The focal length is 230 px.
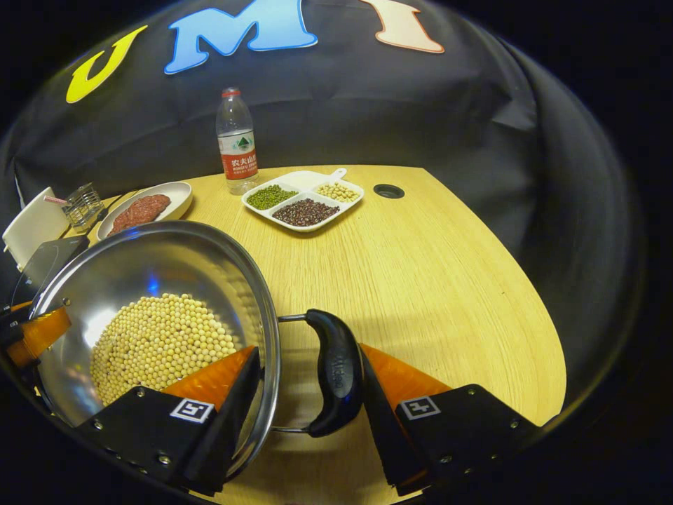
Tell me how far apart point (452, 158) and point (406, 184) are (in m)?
0.210

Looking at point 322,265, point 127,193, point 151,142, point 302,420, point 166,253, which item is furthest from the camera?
point 127,193

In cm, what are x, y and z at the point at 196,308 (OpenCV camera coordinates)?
(-12.6, 5.9, 17.0)

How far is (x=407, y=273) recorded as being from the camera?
0.759 feet

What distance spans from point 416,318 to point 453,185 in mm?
485

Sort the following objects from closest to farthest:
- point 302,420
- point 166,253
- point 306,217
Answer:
point 302,420 → point 166,253 → point 306,217

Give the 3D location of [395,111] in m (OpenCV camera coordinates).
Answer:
(0.144, -0.347, 0.389)

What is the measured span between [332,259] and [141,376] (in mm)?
238

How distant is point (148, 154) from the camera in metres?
0.364

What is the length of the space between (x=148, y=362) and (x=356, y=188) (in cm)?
37.2

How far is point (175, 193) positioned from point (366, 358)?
1.548 feet

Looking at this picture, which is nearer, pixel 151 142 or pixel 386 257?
pixel 386 257

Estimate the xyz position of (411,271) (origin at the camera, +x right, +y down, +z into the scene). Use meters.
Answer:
(0.083, 0.022, 0.235)

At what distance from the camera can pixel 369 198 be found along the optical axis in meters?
0.355

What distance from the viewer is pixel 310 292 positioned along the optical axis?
20.9cm

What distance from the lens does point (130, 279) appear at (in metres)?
0.162

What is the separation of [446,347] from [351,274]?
124mm

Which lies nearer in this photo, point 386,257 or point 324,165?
point 386,257

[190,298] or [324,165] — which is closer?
[190,298]

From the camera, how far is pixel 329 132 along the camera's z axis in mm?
424

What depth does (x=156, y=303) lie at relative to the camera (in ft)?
0.550

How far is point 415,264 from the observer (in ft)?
0.796

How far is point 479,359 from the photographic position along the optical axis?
0.497 ft
